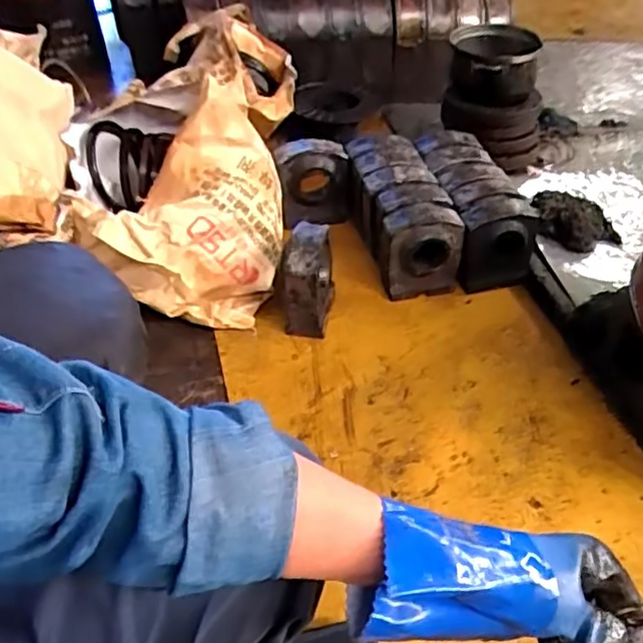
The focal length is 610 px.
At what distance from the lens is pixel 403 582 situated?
0.325 m

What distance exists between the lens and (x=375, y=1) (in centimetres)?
184.2

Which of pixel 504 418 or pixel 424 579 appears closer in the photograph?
pixel 424 579

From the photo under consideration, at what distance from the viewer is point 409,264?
1202 mm

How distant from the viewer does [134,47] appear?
216.6 centimetres

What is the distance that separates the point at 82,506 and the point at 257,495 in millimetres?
89

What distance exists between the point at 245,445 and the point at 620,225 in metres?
1.272

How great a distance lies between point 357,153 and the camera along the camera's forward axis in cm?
138.6

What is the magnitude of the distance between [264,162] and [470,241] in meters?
0.419

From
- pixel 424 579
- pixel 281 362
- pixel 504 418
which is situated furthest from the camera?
pixel 281 362

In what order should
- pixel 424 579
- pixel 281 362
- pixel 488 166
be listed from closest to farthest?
1. pixel 424 579
2. pixel 281 362
3. pixel 488 166

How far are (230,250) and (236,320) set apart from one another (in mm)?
129

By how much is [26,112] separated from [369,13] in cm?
104.1

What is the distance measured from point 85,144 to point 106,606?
1123 mm

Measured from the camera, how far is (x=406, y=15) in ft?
5.854

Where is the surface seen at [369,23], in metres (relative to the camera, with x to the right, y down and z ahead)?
(0.151, -0.831, 1.851)

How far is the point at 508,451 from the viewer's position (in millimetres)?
957

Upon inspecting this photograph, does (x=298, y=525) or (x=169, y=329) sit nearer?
(x=298, y=525)

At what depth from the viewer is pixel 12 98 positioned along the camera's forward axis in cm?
119.3

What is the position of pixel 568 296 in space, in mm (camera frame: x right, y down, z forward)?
(497, -50, 1180)

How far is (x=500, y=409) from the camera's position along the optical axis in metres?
1.023

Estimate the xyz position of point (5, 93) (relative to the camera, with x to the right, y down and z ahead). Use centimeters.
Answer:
(-51.3, -37.0, 118.9)

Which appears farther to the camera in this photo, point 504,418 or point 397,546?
point 504,418
